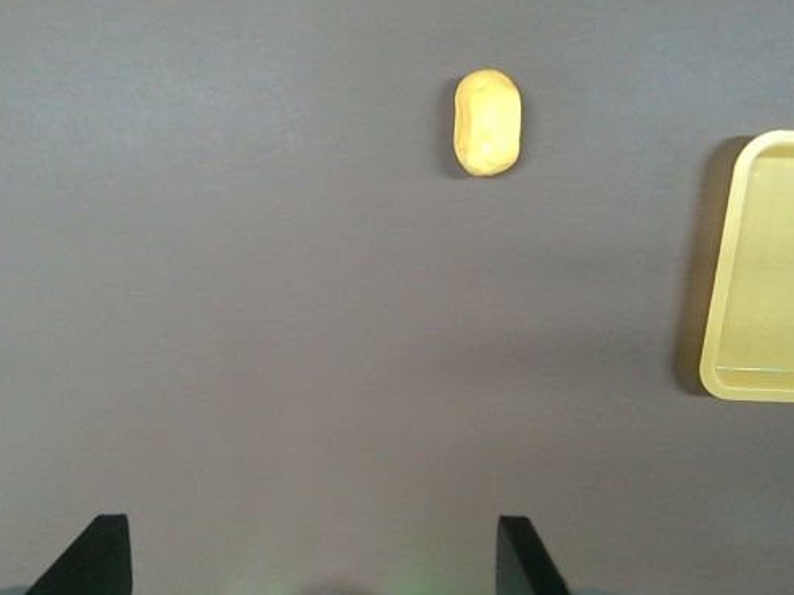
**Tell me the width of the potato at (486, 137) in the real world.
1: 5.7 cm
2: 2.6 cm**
1

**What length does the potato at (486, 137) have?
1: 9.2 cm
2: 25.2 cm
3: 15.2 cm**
1

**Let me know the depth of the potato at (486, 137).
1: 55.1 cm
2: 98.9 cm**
1

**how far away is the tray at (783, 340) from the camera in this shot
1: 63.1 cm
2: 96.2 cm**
1

